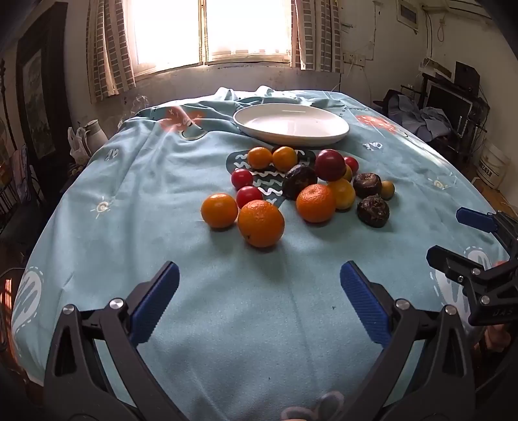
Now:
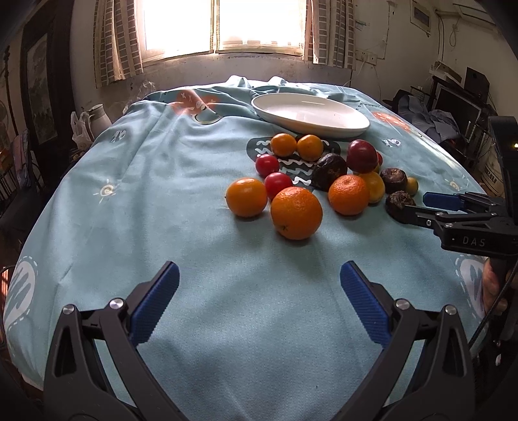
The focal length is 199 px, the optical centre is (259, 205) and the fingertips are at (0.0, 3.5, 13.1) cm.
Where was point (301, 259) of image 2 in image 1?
[265, 265]
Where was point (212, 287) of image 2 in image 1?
[187, 288]
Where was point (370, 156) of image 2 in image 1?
[337, 165]
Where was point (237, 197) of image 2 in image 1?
[210, 210]
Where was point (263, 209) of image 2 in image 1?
[234, 220]
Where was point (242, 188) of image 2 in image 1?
[214, 202]
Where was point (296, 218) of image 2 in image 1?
[257, 229]
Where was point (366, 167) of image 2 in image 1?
[334, 175]
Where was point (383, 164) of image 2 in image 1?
[359, 169]
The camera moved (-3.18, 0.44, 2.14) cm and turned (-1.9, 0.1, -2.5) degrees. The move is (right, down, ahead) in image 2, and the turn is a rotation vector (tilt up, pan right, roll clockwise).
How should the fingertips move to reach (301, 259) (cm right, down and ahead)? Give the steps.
In image 1: (265, 265)
Lens distortion: small
With the camera's turn undone = (265, 265) rotated by (1.9, -0.1, 2.5) degrees = (262, 258)
Disparity in x = 262 - 301 = -39 px
Pixels from centre = 262 - 259 = 3 px
Depth = (focal length * move right - pixels from centre * move ahead) / disparity = (199 * (-3.18) - 3 * 2.14) / (-39) = (-632.82 - 6.42) / (-39) = -639.24 / (-39) = 16.4 cm
Right of the camera ≈ 3.6 cm
Down from the camera ≈ 4.7 cm
From the fingertips = (right, down, depth) - fingertips = (3.6, 4.7, 16.4) - (0.0, 3.5, 13.1) = (3.6, 1.2, 3.3) cm
If I closed now, would that point be between the fingertips? no
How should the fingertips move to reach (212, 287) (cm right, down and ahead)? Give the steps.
In image 1: (187, 288)
Lens distortion: too large to triangulate
Depth ≈ 13.7 cm
Right of the camera ≈ -3.5 cm
Down from the camera ≈ 6.1 cm
From the fingertips = (right, down, depth) - fingertips = (-3.5, 6.1, 13.7) - (0.0, 3.5, 13.1) = (-3.5, 2.6, 0.6) cm
If I closed now, would that point be between the fingertips? no
